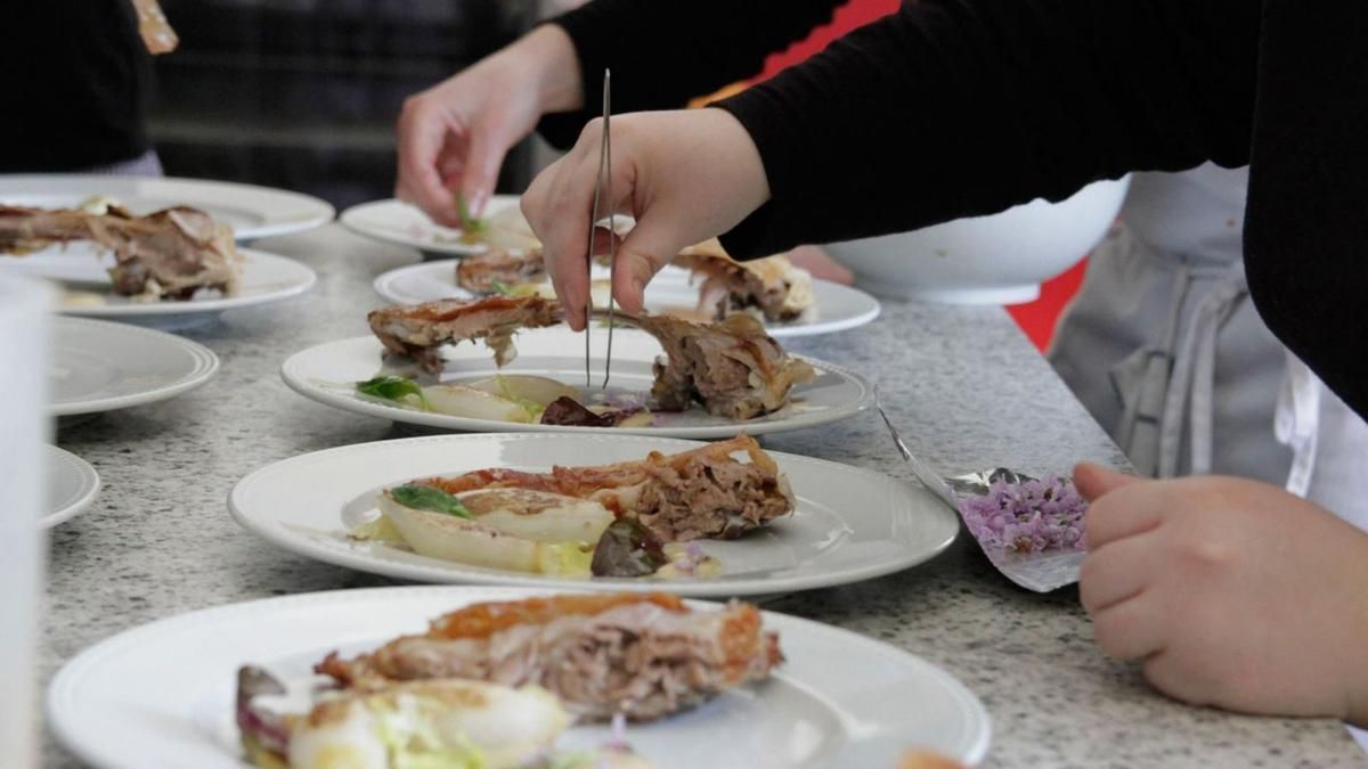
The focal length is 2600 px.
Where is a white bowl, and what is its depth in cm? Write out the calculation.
Location: (986, 251)
Edges: (855, 280), (1115, 218)
Size in pixels = √((1115 − 855)² + (280 − 218)²) = 267 px
True size ≈ 15.8 cm
Depth = focal length × true size / size in pixels = 2600 × 15.8 / 267 = 153.9 cm
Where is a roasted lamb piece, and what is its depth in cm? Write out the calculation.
Location: (584, 652)
Edges: (317, 668), (778, 652)
Size in pixels = √((778 − 317)² + (668 − 652)²) = 461 px
True size ≈ 13.2 cm
Depth = focal length × true size / size in pixels = 2600 × 13.2 / 461 = 74.4 cm
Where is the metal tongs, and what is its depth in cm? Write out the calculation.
Location: (611, 236)
Edges: (589, 386), (609, 72)
Size in pixels = √((609 − 589)² + (386 − 72)²) = 315 px
True size ≈ 13.3 cm
Depth = focal length × true size / size in pixels = 2600 × 13.3 / 315 = 109.8 cm
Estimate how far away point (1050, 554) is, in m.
0.919
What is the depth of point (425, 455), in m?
0.984
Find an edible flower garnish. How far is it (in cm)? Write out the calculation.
Location: (1027, 516)
Edges: (965, 516), (1082, 516)
Size in pixels = 1082 − 965 = 117 px
True size ≈ 4.2 cm
Depth = focal length × true size / size in pixels = 2600 × 4.2 / 117 = 93.3 cm
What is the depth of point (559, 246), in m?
1.103
